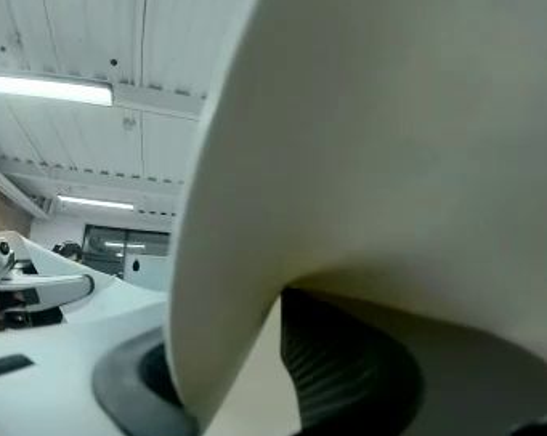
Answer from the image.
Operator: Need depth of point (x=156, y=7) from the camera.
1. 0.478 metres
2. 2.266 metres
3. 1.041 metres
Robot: 3. 1.041 metres
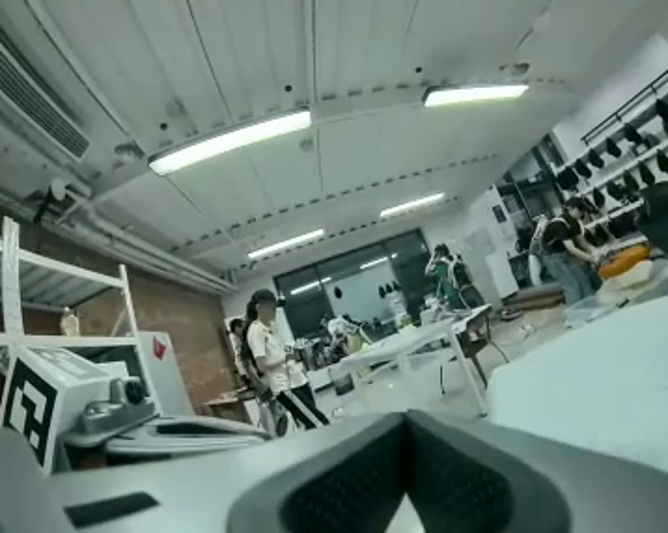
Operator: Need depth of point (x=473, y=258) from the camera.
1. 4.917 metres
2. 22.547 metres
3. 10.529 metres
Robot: 1. 4.917 metres
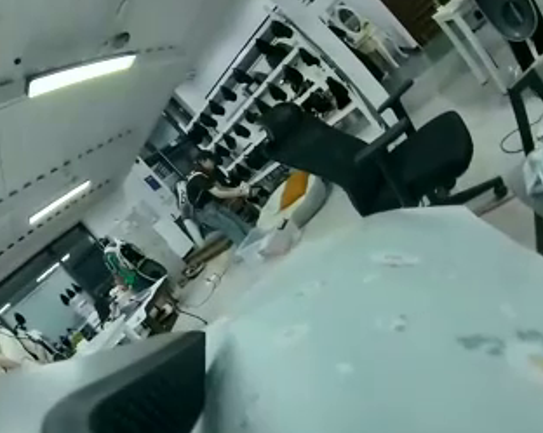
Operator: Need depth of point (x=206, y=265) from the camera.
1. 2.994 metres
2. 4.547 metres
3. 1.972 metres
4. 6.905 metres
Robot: 2. 4.547 metres
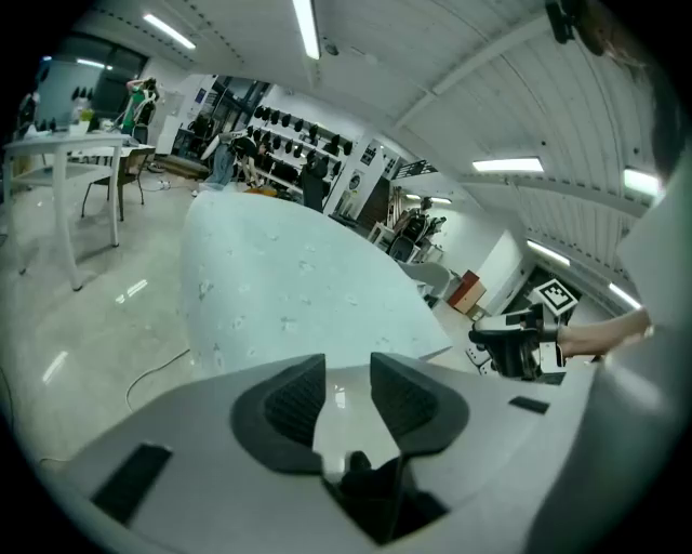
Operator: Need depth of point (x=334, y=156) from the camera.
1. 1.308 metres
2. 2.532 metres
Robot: 2. 2.532 metres
